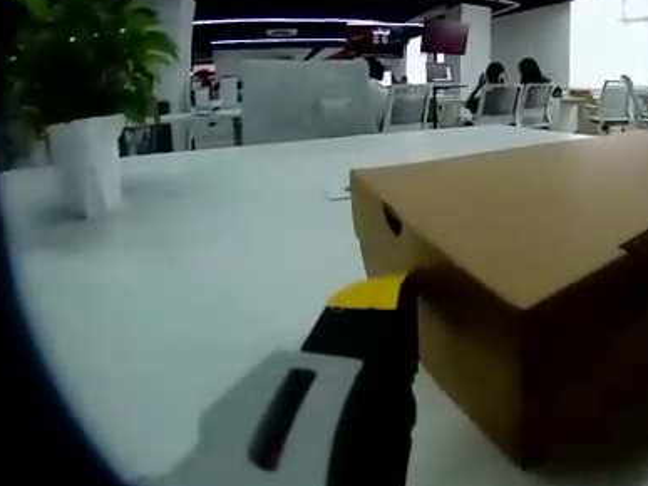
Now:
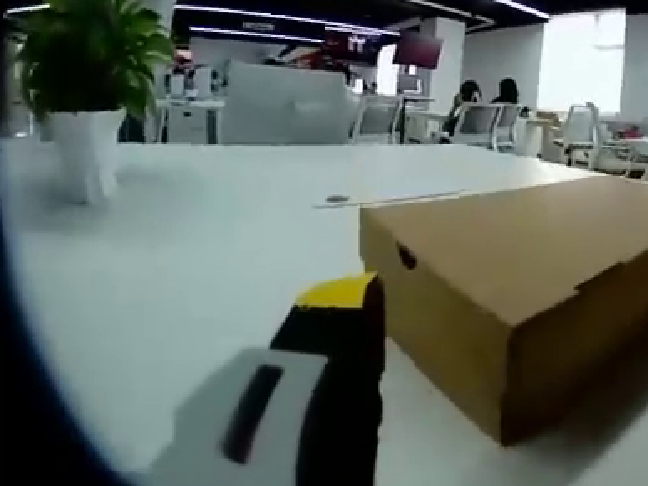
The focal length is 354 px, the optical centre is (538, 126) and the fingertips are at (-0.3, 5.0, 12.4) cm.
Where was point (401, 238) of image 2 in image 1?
[387, 198]
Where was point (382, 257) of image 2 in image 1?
[374, 228]
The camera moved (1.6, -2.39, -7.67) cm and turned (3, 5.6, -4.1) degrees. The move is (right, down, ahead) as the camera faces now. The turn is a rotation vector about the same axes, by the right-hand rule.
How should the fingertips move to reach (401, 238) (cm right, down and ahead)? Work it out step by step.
Match in image 1: (387, 198)
Lens distortion: too large to triangulate
Estimated depth ≈ 18.0 cm
Right of the camera ≈ -7.7 cm
Down from the camera ≈ 6.3 cm
From the fingertips = (right, down, depth) - fingertips = (-7.7, 6.3, 18.0) - (-0.3, 5.0, 12.4) = (-7.4, 1.3, 5.6) cm
If I closed now, would that point be between the fingertips? no
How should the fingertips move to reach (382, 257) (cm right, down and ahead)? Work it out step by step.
Match in image 1: (374, 228)
Lens distortion: too large to triangulate
Estimated depth ≈ 19.5 cm
Right of the camera ≈ -9.8 cm
Down from the camera ≈ 8.2 cm
From the fingertips = (right, down, depth) - fingertips = (-9.8, 8.2, 19.5) - (-0.3, 5.0, 12.4) = (-9.5, 3.2, 7.1) cm
If I closed now, would that point be between the fingertips? no
